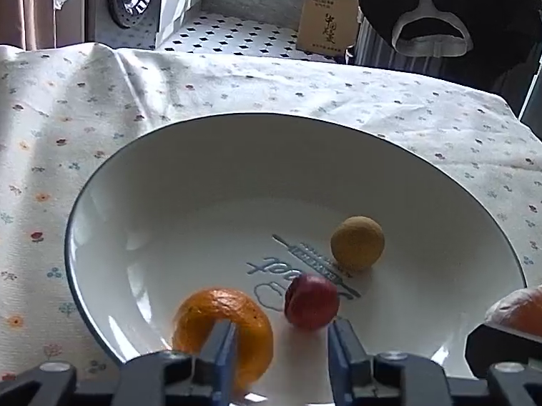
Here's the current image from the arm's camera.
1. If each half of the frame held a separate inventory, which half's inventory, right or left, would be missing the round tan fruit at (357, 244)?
Left.
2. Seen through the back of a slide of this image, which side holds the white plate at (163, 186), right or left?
Right.
